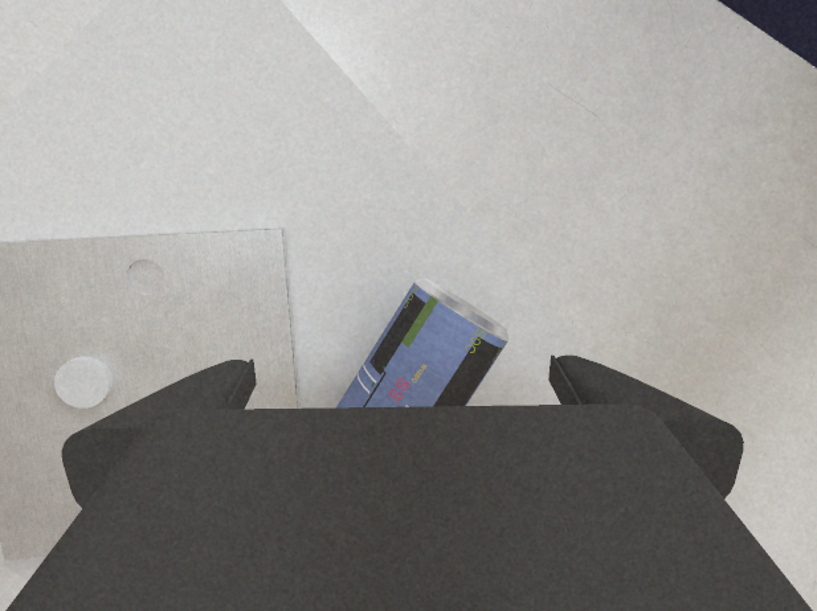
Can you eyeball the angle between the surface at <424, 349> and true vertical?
63°.

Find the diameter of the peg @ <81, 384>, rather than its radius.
3.0 cm.

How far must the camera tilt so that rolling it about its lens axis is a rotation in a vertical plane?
76°.

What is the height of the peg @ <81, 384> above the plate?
0.6 cm.

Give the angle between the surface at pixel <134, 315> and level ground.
0°.

